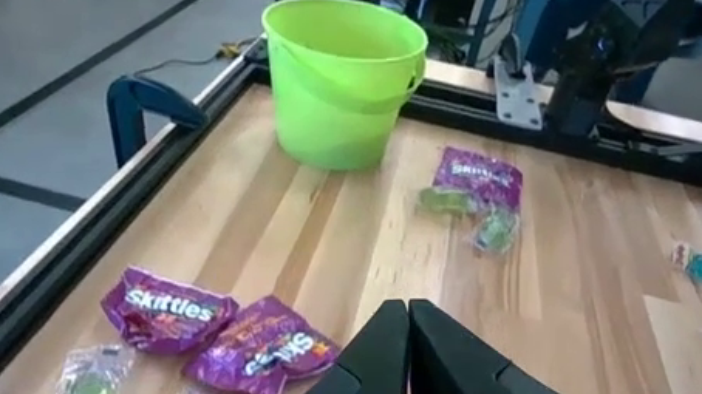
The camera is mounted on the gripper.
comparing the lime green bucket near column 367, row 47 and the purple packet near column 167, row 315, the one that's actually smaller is the purple packet.
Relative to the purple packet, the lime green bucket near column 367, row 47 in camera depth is farther.
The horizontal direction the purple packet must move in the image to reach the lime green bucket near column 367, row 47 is right.
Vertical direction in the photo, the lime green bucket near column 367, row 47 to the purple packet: down.
